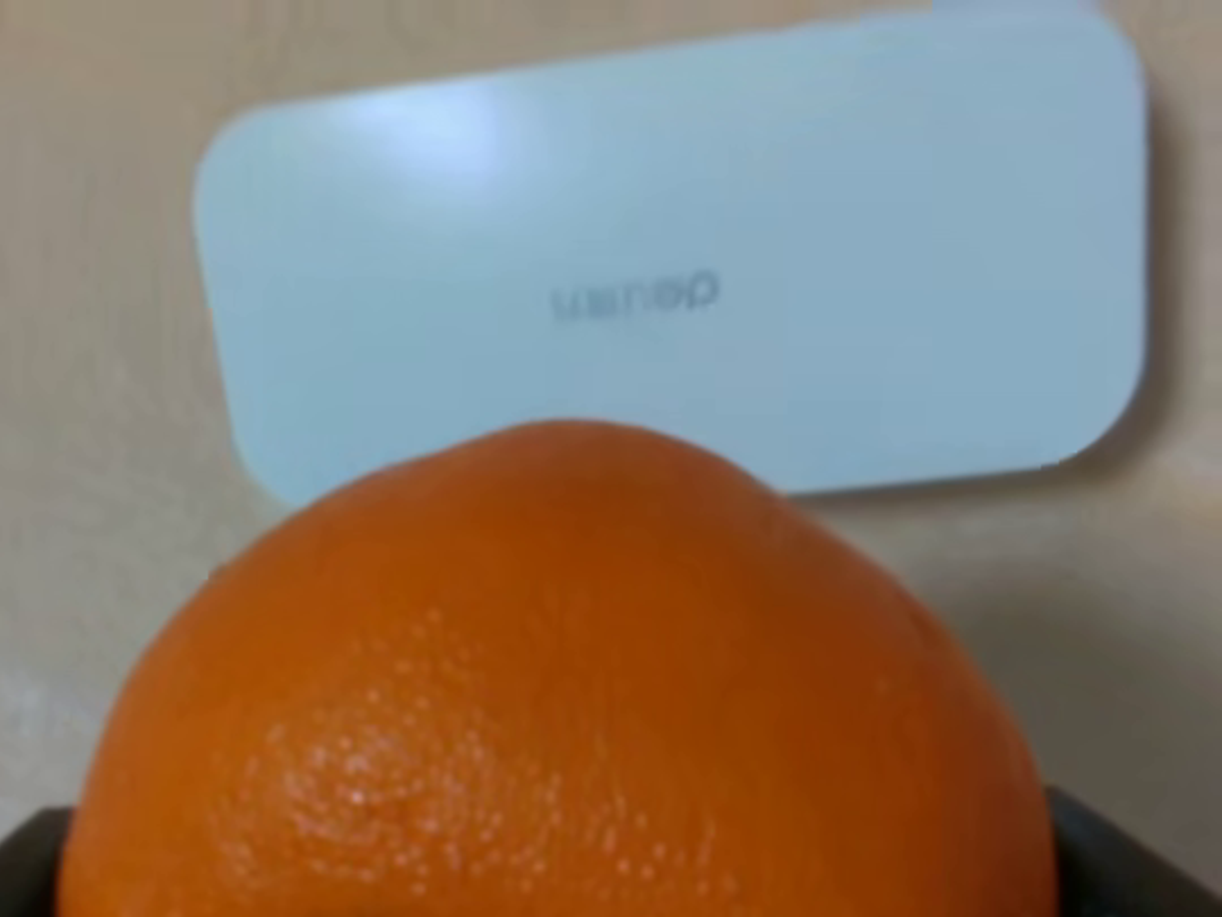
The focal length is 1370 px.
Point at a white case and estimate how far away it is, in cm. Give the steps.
Position in the image: (680, 272)
Endpoints: (214, 326), (1146, 218)
Size in the image = √((1146 − 214)² + (326 − 218)²) = 938 px
Physical size ≈ 13.1 cm
Distance from the camera = focal length × physical size / size in the image = 1370 × 13.1 / 938 = 19.1 cm
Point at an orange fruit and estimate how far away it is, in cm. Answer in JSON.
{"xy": [555, 782], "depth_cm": 7.9}
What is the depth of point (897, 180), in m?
0.183
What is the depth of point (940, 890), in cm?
8.1
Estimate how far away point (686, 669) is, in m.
0.081
